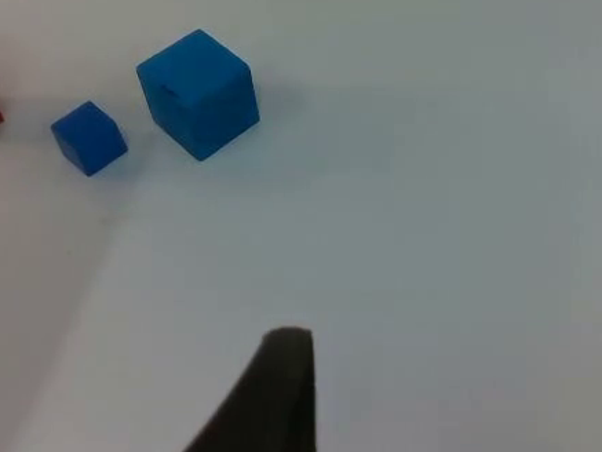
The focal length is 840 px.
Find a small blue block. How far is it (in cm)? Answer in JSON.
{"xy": [88, 134], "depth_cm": 49.6}
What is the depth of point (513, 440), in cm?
39.0
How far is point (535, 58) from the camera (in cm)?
55.8
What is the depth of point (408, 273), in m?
0.452
